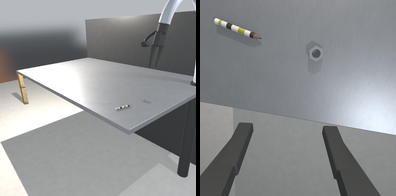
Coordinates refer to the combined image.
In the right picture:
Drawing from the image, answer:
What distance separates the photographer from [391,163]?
1348 mm

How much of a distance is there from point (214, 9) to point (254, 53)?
117 mm

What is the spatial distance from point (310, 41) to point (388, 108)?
210mm

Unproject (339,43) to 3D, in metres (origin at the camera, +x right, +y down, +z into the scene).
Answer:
(0.078, -0.103, 0.298)

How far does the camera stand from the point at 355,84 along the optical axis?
1.047 feet

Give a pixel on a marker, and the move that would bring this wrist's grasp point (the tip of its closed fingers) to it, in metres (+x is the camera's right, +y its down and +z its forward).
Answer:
(236, 28), offset (-0.114, -0.160, 0.184)

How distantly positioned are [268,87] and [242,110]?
43.69 inches

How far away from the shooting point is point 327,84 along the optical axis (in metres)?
0.33

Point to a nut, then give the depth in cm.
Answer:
(317,58), 29.8 cm

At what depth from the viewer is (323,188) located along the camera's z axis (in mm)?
1531

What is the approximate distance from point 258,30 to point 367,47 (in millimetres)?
214

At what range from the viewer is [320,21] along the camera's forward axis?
289mm

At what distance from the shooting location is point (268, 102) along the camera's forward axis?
35.5 centimetres

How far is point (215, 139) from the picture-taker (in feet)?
4.92

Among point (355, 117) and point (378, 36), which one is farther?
point (355, 117)

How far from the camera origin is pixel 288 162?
148.1 centimetres

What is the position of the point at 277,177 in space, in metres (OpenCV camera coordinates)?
(-0.212, 0.814, 1.562)
